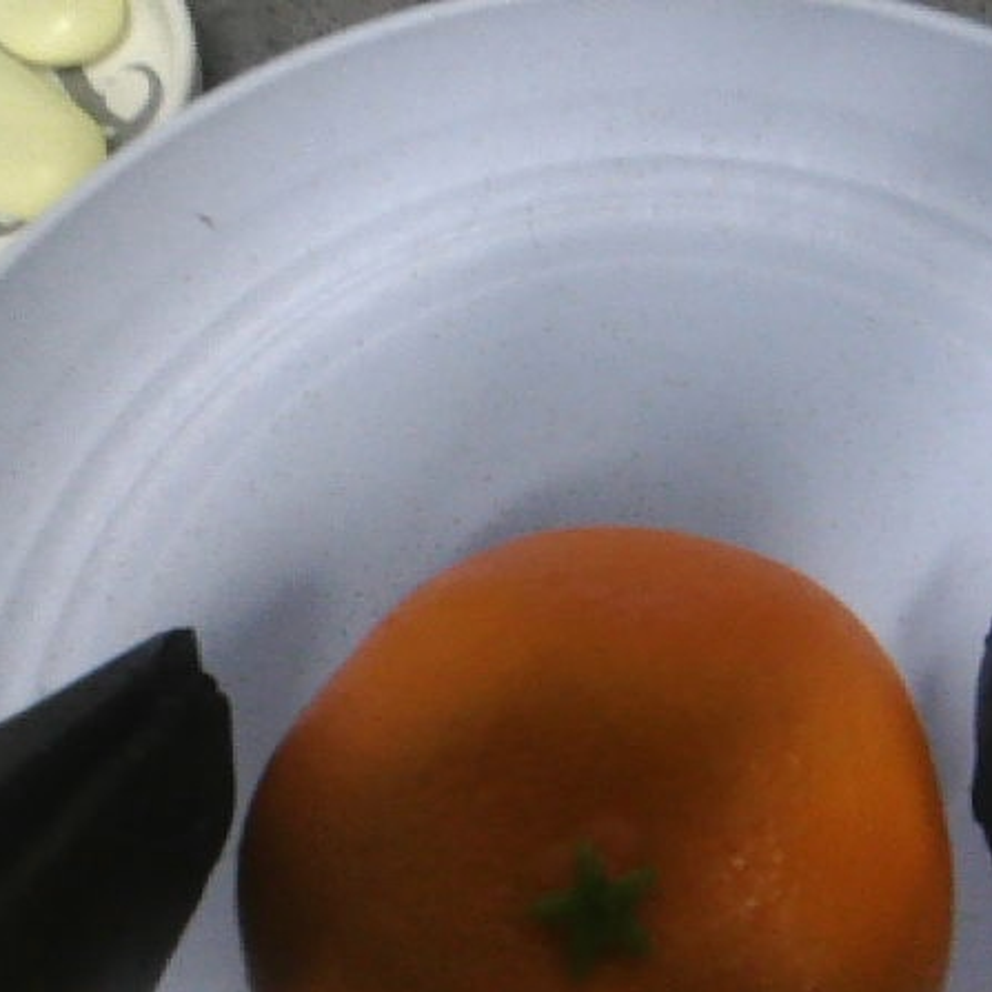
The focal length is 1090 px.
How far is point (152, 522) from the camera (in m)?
0.164
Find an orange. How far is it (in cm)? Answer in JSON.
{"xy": [602, 811], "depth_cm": 9.2}
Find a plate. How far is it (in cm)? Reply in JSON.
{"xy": [855, 289], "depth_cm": 17.6}
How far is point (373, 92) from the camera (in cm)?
15.9
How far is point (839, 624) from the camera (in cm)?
11.2
